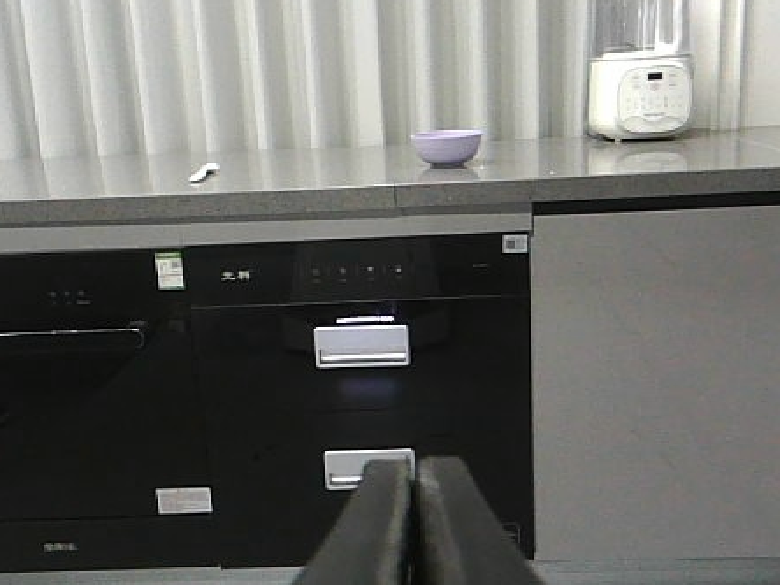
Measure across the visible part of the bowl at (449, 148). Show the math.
Real size ~ 10.9 cm
Edges: (415, 148), (476, 148)
Size in the image = 476 - 415 = 61 px
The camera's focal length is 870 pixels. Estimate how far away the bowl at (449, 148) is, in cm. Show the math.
Distance from the camera = focal length * real size / size in the image = 870 * 10.9 / 61 = 155.5 cm
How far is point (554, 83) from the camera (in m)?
1.991
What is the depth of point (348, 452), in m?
1.562
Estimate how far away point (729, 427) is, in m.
1.519
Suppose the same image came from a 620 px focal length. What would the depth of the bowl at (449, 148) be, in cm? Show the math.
Distance from the camera = focal length * real size / size in the image = 620 * 10.9 / 61 = 110.8 cm
